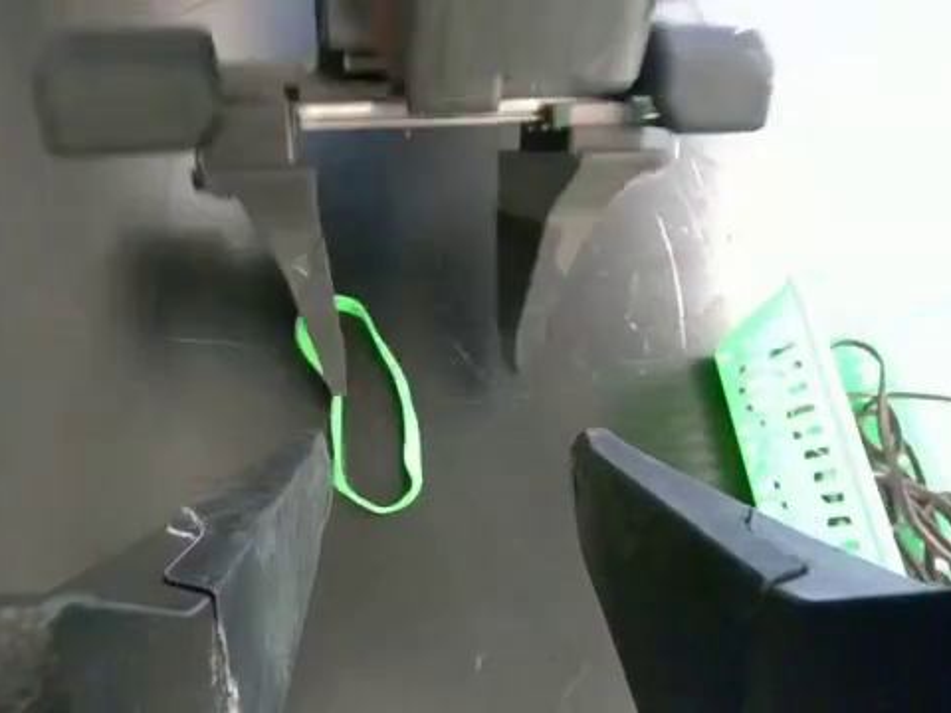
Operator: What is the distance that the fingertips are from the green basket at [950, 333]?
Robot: 23.8 centimetres
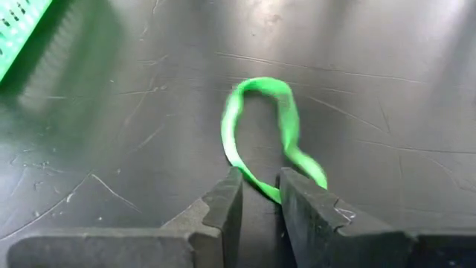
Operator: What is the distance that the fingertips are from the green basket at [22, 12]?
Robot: 15.5 centimetres
